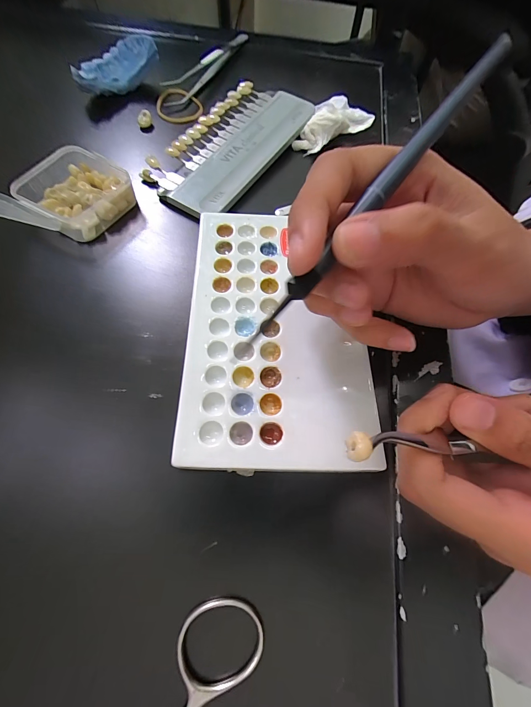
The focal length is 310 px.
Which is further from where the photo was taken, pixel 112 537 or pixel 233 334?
pixel 112 537

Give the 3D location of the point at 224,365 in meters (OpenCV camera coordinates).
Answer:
(-0.020, 0.006, 0.153)

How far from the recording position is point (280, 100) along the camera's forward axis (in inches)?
9.92

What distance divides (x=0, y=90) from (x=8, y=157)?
0.326ft

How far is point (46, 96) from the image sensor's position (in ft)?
1.347

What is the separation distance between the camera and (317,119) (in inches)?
9.28

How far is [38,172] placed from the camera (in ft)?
0.646

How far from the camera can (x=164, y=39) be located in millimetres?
315

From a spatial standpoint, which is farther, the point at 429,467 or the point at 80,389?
the point at 80,389

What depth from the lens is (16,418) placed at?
0.657 m

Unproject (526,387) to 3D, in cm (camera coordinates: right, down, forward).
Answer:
(22.9, 3.0, 27.2)

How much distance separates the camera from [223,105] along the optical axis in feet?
0.806

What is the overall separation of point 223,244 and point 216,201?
0.148 feet

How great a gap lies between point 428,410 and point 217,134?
246mm

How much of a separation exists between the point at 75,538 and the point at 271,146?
77.1 cm

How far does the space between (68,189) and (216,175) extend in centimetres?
9.9

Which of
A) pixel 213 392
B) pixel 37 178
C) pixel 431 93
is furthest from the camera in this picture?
pixel 431 93

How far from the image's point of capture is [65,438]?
0.708 meters

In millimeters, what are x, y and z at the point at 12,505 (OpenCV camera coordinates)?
(-493, 298, 605)

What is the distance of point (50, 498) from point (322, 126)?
80.0cm

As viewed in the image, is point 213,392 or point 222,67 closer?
point 213,392

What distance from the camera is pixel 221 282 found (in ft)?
0.578

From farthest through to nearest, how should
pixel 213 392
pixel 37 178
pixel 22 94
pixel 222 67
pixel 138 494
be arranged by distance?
pixel 138 494
pixel 22 94
pixel 222 67
pixel 37 178
pixel 213 392
